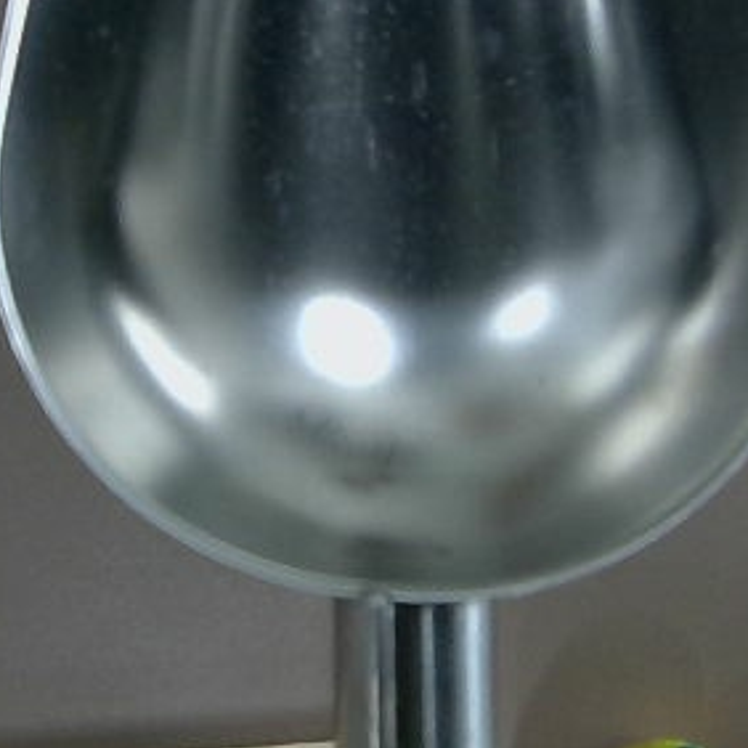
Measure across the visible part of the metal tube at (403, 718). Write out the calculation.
True size ~ 1.6 cm
Edges: (338, 718), (489, 718)
Apparent size = 489 - 338 = 151 px
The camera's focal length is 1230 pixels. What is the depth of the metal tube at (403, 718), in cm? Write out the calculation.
Depth = focal length * true size / apparent size = 1230 * 1.6 / 151 = 13.0 cm
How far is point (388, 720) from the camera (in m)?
0.13
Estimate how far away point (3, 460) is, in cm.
33.3
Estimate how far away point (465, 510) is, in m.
0.15
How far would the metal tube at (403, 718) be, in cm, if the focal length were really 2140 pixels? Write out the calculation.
Depth = focal length * true size / apparent size = 2140 * 1.6 / 151 = 22.7 cm
